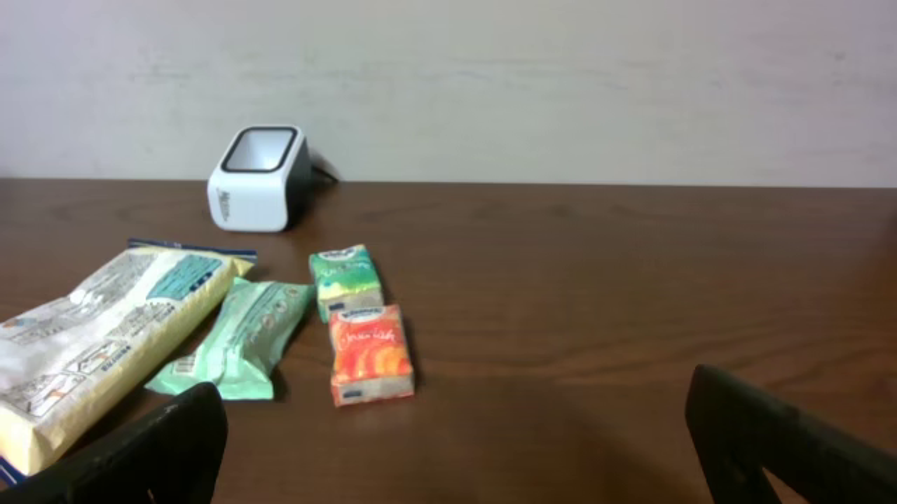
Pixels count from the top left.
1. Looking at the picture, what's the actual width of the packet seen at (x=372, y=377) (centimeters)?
4.6
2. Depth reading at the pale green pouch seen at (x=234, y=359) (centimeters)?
29.1
